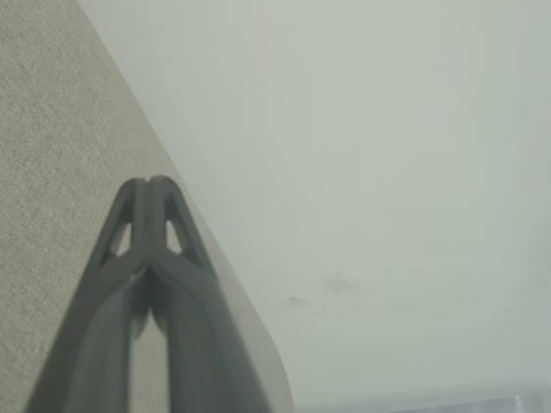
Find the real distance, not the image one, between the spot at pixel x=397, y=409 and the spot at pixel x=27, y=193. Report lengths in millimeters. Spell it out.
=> One thousand two hundred fifty-eight millimetres
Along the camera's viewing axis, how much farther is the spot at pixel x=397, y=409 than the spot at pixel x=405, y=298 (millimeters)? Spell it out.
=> Two hundred seventy-four millimetres
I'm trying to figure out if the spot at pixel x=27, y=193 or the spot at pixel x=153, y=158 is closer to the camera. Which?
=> The spot at pixel x=27, y=193
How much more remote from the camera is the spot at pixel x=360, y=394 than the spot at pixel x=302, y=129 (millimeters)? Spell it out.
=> Five hundred forty-one millimetres
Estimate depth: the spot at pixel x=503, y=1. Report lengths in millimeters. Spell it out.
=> Six hundred forty-five millimetres
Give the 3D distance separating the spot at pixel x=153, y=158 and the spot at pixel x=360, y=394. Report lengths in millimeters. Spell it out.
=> One thousand twenty-seven millimetres
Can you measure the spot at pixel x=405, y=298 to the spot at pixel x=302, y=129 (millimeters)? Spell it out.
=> Four hundred seventy millimetres
